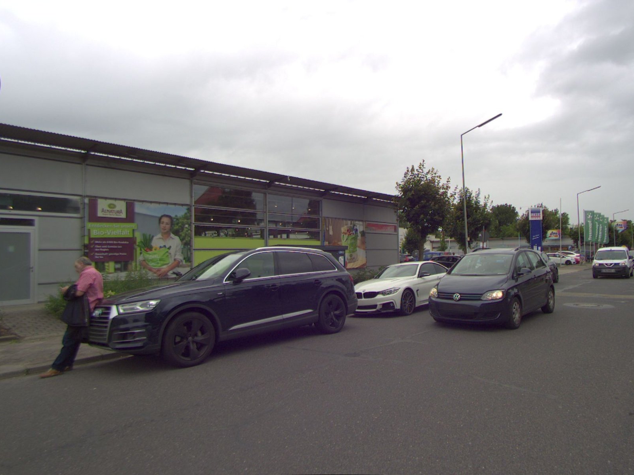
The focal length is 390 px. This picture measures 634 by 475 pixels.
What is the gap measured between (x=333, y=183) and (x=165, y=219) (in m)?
8.34

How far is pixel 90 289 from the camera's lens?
19.9 ft

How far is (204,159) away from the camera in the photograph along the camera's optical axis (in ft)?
48.5

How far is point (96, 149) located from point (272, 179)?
717 cm

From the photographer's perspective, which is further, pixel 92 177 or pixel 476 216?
pixel 476 216

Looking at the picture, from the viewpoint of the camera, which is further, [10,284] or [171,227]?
[171,227]

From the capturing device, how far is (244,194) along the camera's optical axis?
61.3ft

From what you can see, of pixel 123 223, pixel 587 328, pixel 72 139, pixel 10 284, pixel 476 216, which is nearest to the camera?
pixel 587 328

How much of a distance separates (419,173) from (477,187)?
12.0m

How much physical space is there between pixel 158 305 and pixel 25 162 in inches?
389

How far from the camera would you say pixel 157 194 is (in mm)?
15057

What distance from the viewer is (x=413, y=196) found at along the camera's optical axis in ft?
71.1

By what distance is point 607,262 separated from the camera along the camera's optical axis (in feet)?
70.9

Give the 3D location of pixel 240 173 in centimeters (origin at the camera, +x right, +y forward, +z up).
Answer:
(-331, 1728, 268)

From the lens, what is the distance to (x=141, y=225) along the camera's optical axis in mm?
14519

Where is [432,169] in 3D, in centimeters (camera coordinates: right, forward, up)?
(676, 2250, 384)

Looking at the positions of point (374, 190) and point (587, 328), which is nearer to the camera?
point (587, 328)

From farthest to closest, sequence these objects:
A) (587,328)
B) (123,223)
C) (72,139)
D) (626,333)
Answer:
(123,223)
(72,139)
(587,328)
(626,333)

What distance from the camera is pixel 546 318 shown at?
8188 millimetres

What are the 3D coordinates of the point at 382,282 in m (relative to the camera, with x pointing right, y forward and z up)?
(1.73, 10.07, -1.13)

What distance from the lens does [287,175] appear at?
1805cm

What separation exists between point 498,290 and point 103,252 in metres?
12.4

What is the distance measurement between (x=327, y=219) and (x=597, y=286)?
1279 centimetres
